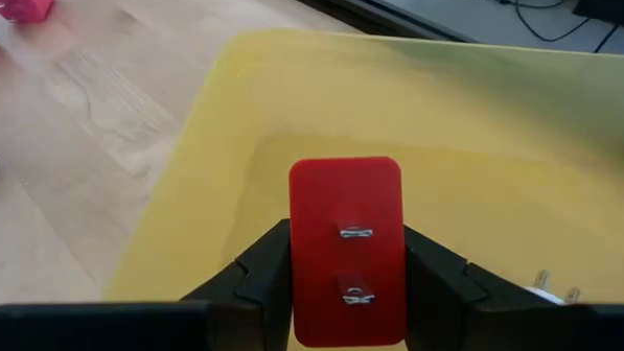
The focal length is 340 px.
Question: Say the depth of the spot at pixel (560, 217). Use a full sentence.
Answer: In camera coordinates, the spot at pixel (560, 217) has a depth of 18.0 centimetres.

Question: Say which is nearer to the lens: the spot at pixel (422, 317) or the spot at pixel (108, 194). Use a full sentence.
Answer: Of the spot at pixel (422, 317) and the spot at pixel (108, 194), the lower depth value goes to the spot at pixel (422, 317).

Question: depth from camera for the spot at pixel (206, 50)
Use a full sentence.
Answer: The spot at pixel (206, 50) is at a depth of 26.4 centimetres.

